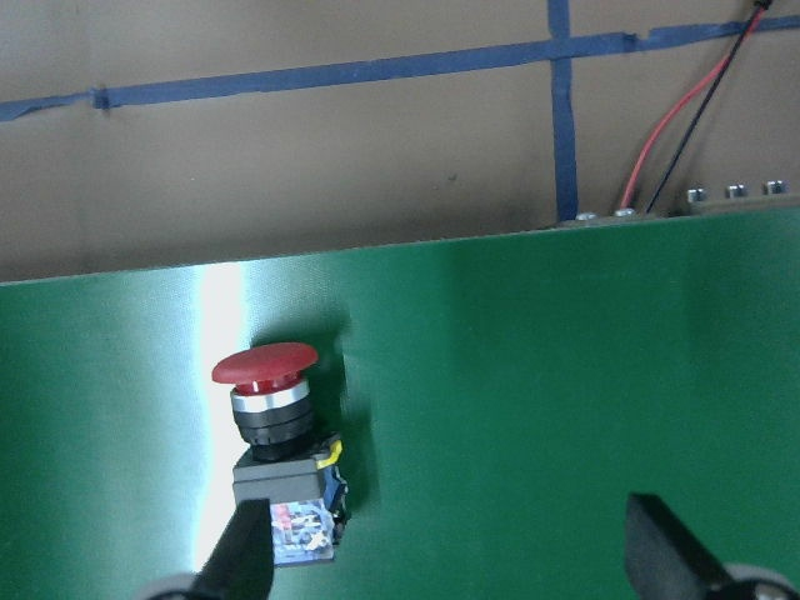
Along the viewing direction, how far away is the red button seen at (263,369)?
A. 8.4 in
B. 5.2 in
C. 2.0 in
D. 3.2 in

A.

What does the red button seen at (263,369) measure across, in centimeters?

1.7 cm.

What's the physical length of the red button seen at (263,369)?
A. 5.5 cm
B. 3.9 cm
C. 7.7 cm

B.

